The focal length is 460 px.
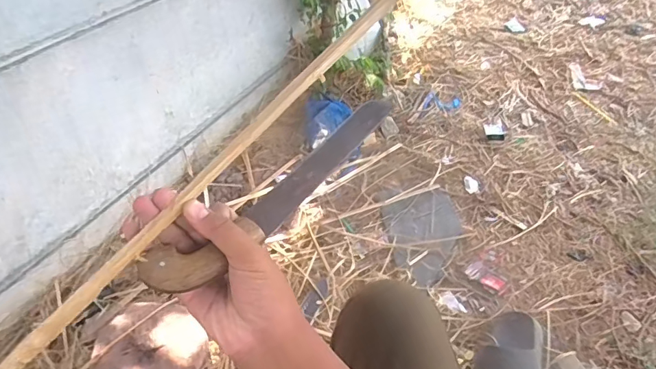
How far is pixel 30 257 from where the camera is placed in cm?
101.3

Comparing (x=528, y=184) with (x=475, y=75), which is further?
(x=475, y=75)

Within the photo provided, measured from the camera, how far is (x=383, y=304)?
0.519 m

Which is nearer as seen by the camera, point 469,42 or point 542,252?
point 542,252

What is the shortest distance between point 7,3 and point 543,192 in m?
1.295

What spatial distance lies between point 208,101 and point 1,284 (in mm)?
710

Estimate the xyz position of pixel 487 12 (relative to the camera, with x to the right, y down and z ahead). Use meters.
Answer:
(0.766, -0.820, 2.245)

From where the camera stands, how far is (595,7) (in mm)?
2142

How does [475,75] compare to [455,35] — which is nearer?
[475,75]

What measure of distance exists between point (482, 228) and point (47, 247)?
1.048 metres

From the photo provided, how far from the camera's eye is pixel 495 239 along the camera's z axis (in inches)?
46.71

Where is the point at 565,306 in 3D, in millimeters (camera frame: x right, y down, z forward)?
(523, 270, 1001)

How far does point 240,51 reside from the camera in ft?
4.842

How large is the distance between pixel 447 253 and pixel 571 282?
28.6cm

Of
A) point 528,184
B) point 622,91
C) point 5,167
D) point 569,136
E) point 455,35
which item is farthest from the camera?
point 455,35

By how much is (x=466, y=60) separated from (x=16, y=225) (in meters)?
1.647

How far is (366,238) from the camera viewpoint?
3.973 ft

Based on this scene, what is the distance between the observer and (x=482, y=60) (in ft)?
6.289

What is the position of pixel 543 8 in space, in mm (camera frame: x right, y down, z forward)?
(1012, -821, 2193)

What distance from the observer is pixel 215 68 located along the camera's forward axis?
1.401 m

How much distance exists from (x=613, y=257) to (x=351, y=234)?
628 millimetres

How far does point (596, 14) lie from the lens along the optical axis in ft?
6.860

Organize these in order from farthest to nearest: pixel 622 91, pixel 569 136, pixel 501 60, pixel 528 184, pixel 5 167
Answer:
pixel 501 60 → pixel 622 91 → pixel 569 136 → pixel 528 184 → pixel 5 167
